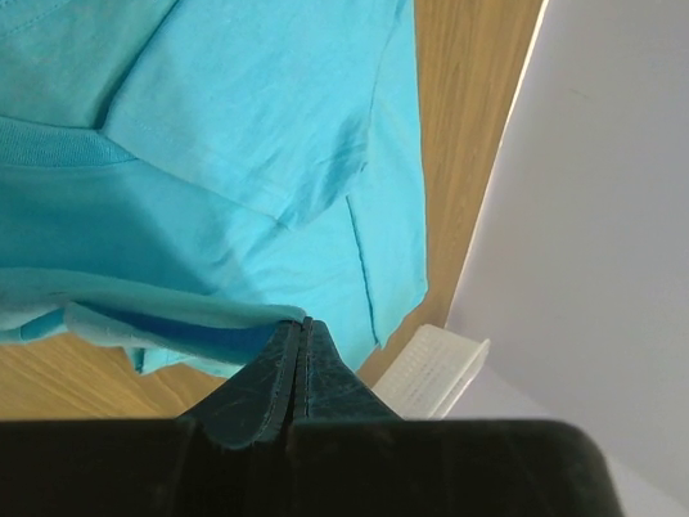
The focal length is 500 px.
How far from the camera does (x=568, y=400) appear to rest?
0.944 meters

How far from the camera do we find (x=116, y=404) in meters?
0.303

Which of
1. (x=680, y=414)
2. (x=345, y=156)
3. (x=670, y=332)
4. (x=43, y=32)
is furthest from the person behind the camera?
(x=680, y=414)

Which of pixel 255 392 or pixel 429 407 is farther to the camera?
pixel 429 407

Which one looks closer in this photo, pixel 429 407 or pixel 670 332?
pixel 670 332

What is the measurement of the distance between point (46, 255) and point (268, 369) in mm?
152

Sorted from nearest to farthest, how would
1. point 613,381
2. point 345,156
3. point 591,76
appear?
point 345,156
point 591,76
point 613,381

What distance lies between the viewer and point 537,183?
662 millimetres

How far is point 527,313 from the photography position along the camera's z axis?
33.83 inches

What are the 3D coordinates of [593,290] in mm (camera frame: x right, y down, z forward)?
(350, 45, 719)

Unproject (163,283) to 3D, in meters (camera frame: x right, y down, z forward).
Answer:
(-0.097, 0.013, 0.266)

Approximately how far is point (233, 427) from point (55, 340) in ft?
0.686

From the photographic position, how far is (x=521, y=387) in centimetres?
103.4

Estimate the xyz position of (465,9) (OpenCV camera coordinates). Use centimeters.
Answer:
(8.9, -18.2, 37.6)

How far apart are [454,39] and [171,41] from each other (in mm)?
256

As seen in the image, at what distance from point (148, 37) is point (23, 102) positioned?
52 millimetres

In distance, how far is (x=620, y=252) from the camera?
2.115ft

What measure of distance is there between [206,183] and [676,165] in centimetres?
49.2

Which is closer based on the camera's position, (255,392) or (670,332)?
(255,392)

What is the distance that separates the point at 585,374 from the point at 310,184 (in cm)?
73.1

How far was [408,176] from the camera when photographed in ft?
1.444

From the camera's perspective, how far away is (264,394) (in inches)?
3.42

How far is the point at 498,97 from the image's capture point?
20.97 inches
